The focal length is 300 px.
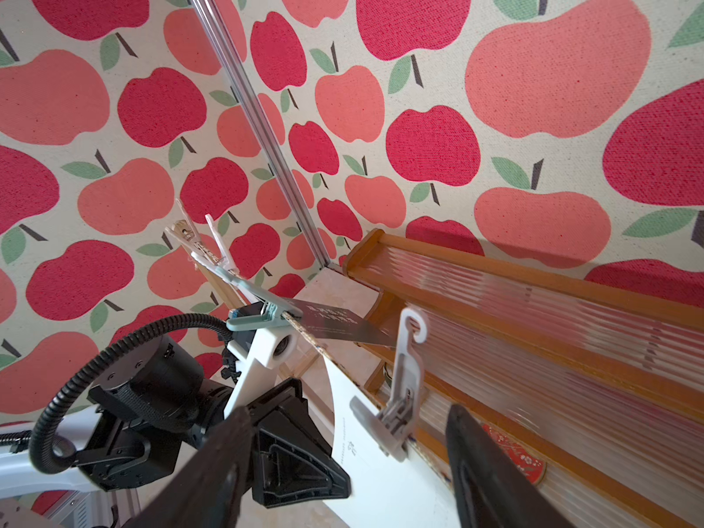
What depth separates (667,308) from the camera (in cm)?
30.7

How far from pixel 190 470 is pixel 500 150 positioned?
1.626 feet

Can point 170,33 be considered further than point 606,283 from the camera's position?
Yes

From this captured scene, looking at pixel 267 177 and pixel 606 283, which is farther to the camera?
pixel 267 177

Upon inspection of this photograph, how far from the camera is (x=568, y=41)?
327 mm

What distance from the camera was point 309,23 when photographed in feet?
1.73

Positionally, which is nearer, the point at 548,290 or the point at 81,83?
the point at 548,290

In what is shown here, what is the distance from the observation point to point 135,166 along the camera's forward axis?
646mm

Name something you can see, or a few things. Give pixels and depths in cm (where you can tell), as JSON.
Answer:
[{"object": "thin beige-and-white twisted twine string", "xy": [309, 338]}, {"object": "glossy brown wooden shelf", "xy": [514, 274], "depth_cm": 39.3}]

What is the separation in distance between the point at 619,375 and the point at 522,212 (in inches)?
10.41

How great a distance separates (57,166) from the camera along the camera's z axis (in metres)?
0.56

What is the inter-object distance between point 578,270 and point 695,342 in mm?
204

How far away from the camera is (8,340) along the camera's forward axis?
0.58m

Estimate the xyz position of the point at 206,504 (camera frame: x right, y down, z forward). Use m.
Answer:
(-0.036, 0.055, 0.073)

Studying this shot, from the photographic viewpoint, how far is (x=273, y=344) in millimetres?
223

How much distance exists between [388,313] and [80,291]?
677 mm

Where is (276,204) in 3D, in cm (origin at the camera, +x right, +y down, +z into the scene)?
(-23.6, -17.6, 91.8)

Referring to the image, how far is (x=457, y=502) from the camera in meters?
0.08
